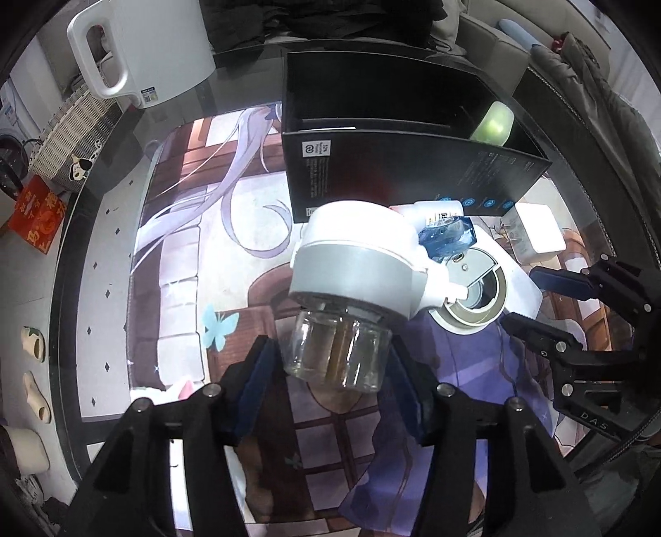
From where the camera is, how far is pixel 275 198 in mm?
169

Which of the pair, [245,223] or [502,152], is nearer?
[502,152]

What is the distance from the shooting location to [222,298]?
0.466ft

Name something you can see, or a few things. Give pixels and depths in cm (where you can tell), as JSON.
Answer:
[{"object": "clear jar", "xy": [337, 355]}, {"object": "white jug", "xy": [153, 50]}, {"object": "printed mat", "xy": [186, 248], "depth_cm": 15.3}, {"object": "wicker basket", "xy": [70, 128]}]

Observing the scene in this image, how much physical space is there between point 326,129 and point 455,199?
10.3 cm

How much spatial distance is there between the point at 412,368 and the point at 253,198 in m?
0.147

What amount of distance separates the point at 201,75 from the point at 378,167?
336mm

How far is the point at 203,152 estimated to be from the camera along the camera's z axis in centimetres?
18.6

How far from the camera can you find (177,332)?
5.22 inches

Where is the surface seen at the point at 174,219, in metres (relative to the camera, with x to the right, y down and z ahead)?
(-0.115, -0.041, 0.160)

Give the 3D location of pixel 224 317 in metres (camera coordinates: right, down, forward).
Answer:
(-0.061, 0.025, 0.138)

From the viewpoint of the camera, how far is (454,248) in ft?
0.410

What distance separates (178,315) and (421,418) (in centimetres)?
14.2

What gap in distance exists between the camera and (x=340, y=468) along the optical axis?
110mm

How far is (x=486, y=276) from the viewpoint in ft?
0.441

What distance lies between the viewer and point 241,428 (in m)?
0.067

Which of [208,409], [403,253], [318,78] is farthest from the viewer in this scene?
[318,78]

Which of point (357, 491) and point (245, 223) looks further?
point (245, 223)
